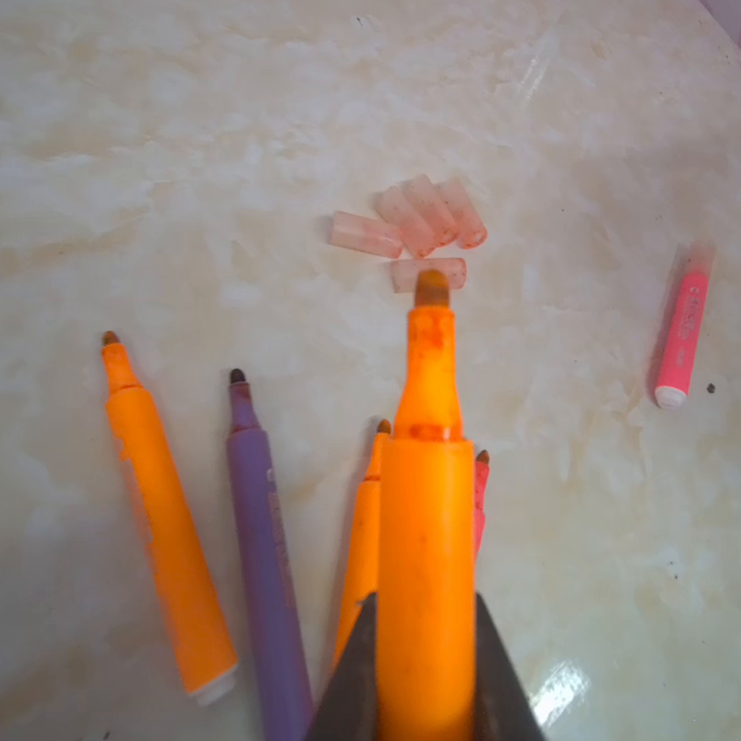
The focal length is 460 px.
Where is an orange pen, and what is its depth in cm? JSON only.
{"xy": [189, 605], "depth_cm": 14.2}
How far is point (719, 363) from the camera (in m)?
0.287
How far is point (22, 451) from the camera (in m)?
0.155
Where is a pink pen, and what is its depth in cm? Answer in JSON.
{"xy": [684, 330], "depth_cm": 26.8}
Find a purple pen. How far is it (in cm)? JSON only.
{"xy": [262, 546], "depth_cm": 15.4}
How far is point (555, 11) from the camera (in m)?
0.408
